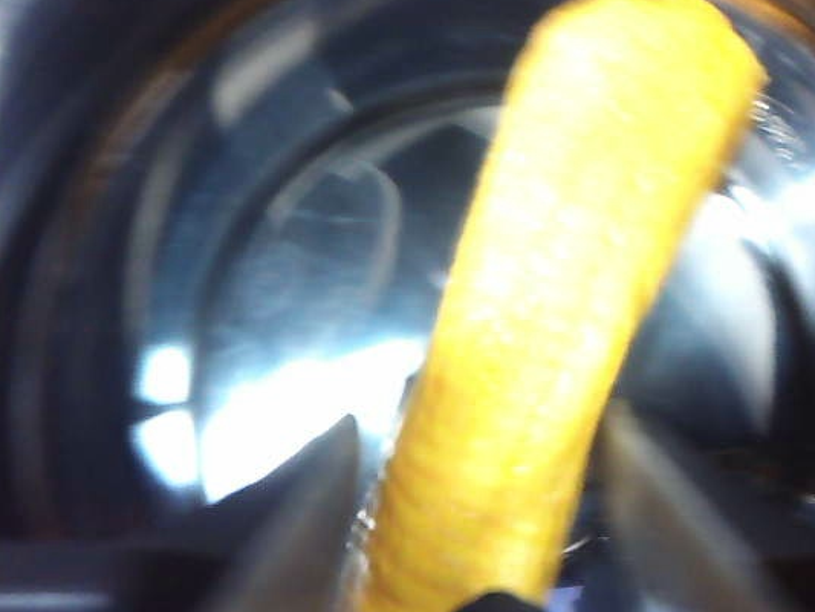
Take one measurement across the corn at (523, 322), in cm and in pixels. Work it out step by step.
Physical size ~ 3.1 cm
Edge pixels: (443, 289), (621, 364)
Size in pixels = sqrt((621 - 443)**2 + (364 - 289)**2) = 193 px
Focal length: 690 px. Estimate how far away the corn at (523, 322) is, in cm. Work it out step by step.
Depth = focal length * physical size / size in pixels = 690 * 3.1 / 193 = 11.1 cm
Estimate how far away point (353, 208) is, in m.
0.17
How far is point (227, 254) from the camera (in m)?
0.17
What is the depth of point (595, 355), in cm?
10.7
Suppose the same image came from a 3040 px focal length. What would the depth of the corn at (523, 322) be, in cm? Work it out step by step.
Depth = focal length * physical size / size in pixels = 3040 * 3.1 / 193 = 48.8 cm
